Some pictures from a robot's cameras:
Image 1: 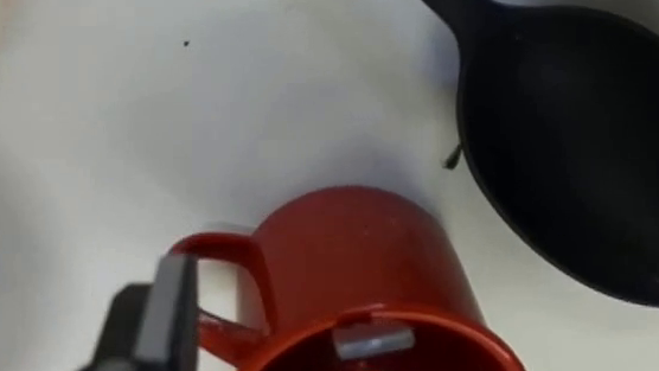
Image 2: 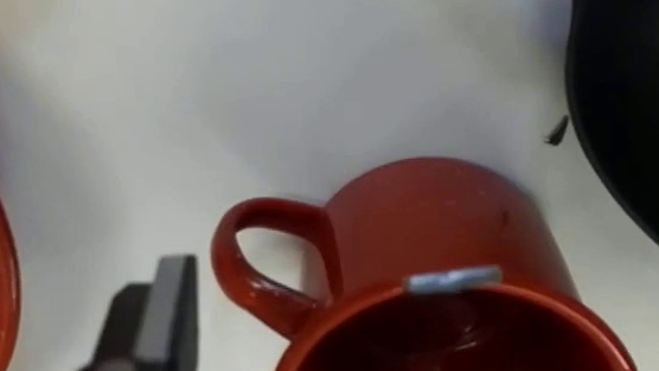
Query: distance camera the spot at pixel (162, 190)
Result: 11.1 inches
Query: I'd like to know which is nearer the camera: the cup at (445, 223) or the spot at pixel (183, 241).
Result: the cup at (445, 223)
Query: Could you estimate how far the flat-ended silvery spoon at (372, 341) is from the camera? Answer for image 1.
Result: 10.0 inches
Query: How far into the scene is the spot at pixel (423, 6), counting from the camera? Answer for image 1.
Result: 10.8 inches
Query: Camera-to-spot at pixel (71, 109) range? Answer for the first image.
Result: 11.1 inches
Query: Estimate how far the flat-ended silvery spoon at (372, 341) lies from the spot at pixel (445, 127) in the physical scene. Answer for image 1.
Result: 3.2 inches
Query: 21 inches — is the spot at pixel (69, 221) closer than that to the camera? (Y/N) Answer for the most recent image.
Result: Y
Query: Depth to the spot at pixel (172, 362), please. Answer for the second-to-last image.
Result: 4.7 inches
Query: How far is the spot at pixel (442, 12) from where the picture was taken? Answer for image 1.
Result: 9.8 inches
